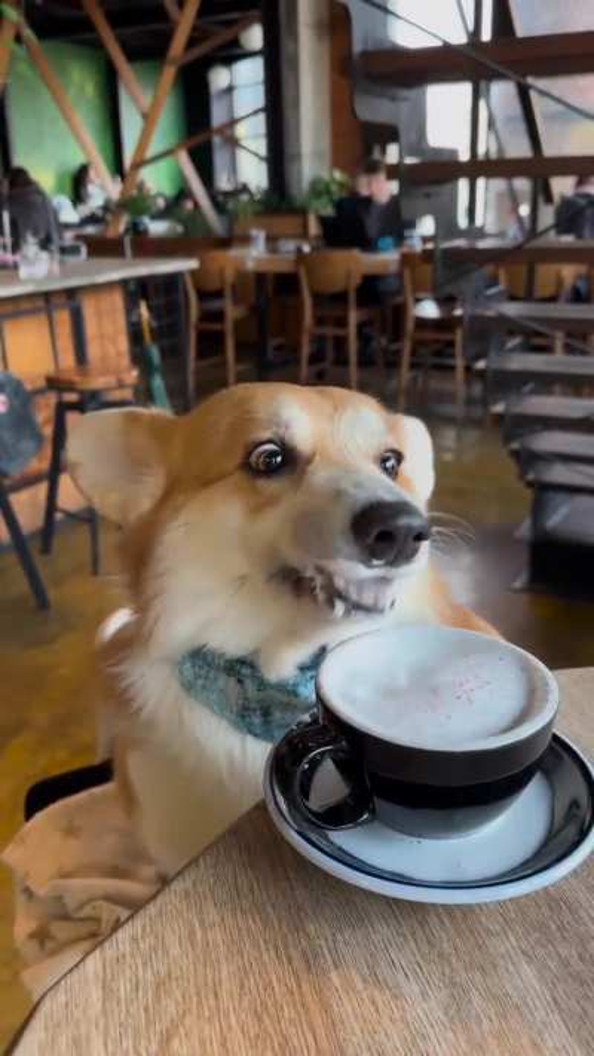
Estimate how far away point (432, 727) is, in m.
0.512
